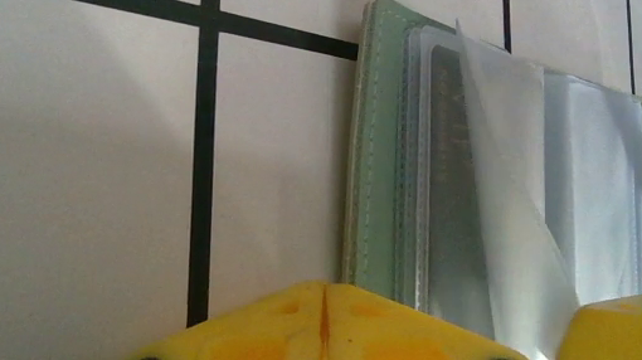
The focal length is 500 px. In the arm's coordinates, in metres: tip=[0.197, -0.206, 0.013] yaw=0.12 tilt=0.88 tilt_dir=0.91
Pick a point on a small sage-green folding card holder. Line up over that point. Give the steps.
Small sage-green folding card holder: at (371, 185)
Spot straight below the gripper: (302, 301)
Error right in the image ≈ 0.011 m
Error up in the image ≈ 0.023 m
Image right, in the arm's axes = (cos(yaw), sin(yaw)) = (cos(0.12), sin(0.12)) = (0.993, 0.120)
Image up, in the arm's axes = (-sin(yaw), cos(yaw)) = (-0.120, 0.993)
Move = error right · image right + error up · image up = 0.011 · (0.993, 0.120) + 0.023 · (-0.120, 0.993) = (0.008, 0.024) m
New position = tip + move = (0.197, -0.206) + (0.008, 0.024) = (0.205, -0.182) m
Distance to move = √(0.008² + 0.024²) = 0.025 m
Lined up before moving (within 0.02 m)? 0.025 ≥ 0.02, so no
